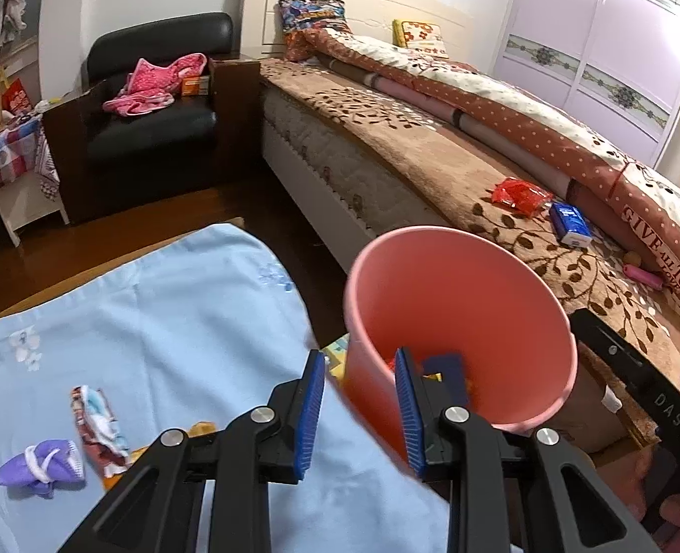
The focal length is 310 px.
In terms of depth, which comes first from the camera: the bin @ (458, 300) or the tabletop @ (200, 310)?
The tabletop.

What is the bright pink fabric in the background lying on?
A black armchair

How far away from the viewer does the point at (133, 358) sit? Roughly is fine.
Around 20 cm.

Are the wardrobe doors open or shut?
The wardrobe doors are shut.

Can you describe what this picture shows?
A black gripper reaches over a cloth-covered surface with a few wrappers and a round pink container in a bedroom that has a bed, a black armchair and a pale wardrobe.

